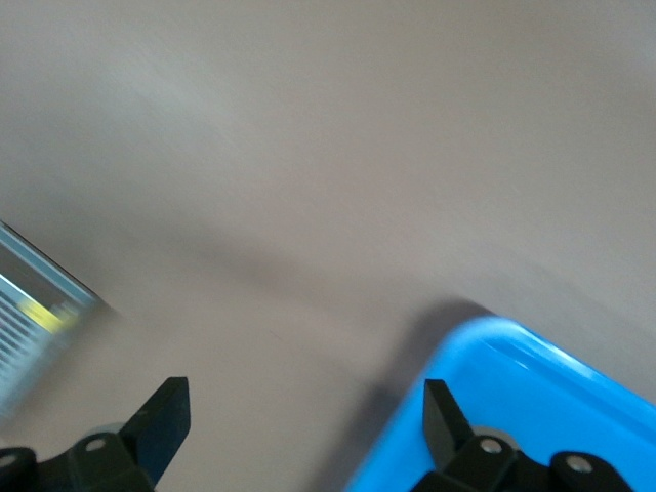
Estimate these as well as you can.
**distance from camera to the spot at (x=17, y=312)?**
23.8 cm.

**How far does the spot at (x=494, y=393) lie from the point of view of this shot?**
28.2 cm.

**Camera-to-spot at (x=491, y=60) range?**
26.4 cm.

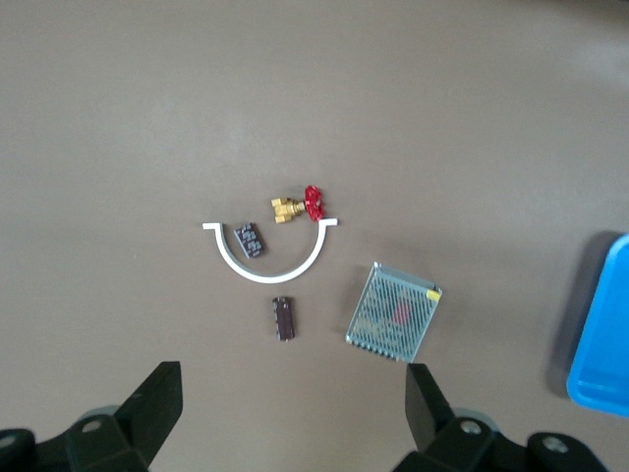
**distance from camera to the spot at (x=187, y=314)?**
60.2 cm.

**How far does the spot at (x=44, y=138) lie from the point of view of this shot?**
57.9 cm.

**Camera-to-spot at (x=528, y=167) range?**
54.9 cm.

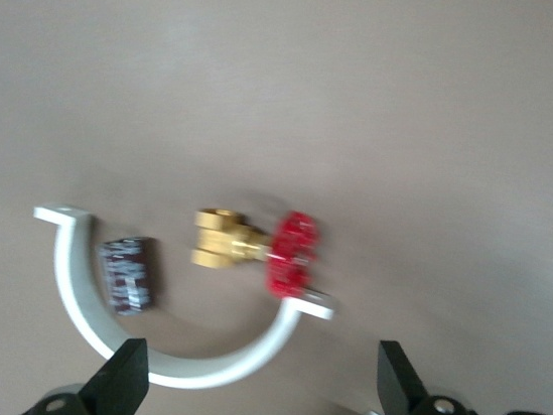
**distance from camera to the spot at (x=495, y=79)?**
22.6 cm.

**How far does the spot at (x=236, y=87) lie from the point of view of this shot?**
24.9 cm.

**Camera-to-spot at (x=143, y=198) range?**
26.8 cm.

